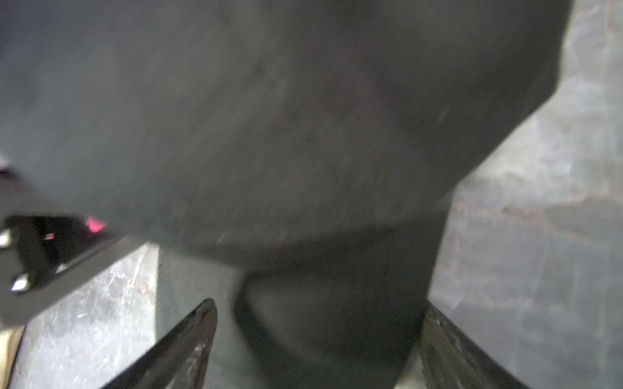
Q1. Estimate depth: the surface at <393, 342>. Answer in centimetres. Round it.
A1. 10 centimetres

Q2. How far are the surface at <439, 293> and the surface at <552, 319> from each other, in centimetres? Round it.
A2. 4 centimetres

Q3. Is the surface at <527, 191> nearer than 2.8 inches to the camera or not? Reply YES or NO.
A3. NO

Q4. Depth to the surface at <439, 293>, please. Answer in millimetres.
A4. 95 millimetres

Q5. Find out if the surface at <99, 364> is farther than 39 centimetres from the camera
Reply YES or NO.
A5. NO

